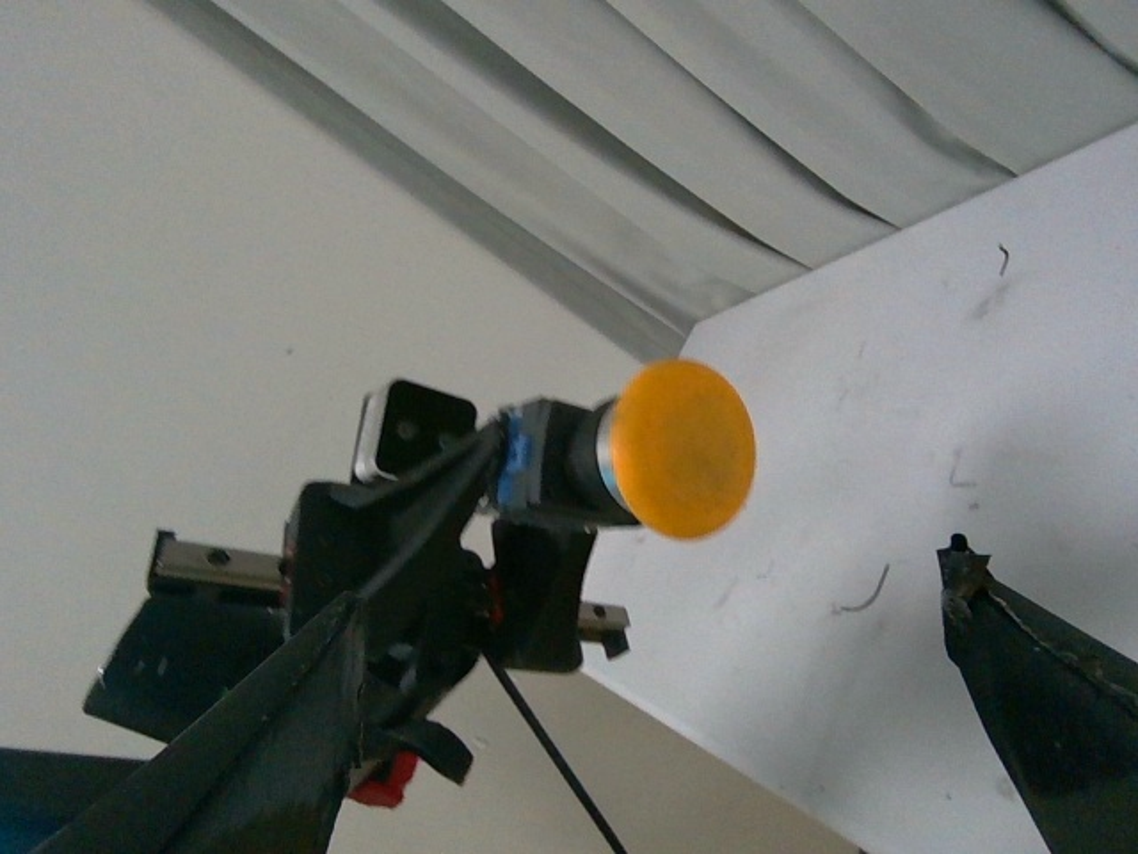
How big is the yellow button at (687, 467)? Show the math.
Actual size ~ 3.6 cm
Endpoints: (661, 364), (704, 534)
Apparent size = sqrt((704 - 661)**2 + (534 - 364)**2) = 175 px
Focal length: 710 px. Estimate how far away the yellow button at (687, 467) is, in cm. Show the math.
Distance from the camera = focal length * actual size / apparent size = 710 * 3.6 / 175 = 14.6 cm
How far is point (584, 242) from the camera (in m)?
0.906
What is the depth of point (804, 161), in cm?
61.2
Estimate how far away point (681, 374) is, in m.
0.146
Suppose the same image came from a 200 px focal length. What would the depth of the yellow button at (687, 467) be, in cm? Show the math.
Distance from the camera = focal length * actual size / apparent size = 200 * 3.6 / 175 = 4.1 cm
